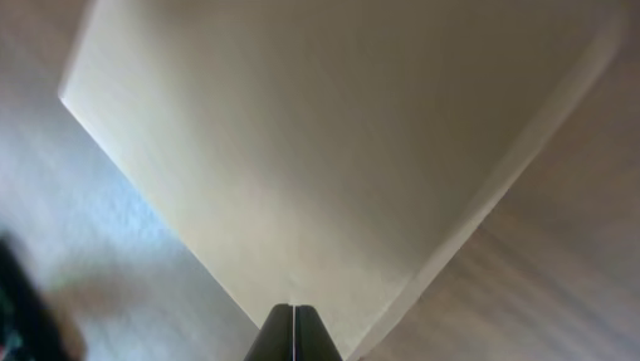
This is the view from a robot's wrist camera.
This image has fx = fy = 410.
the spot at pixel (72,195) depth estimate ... 0.384 meters
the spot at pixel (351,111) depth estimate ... 0.128 meters
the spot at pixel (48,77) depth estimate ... 0.405 meters
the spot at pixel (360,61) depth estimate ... 0.127 meters
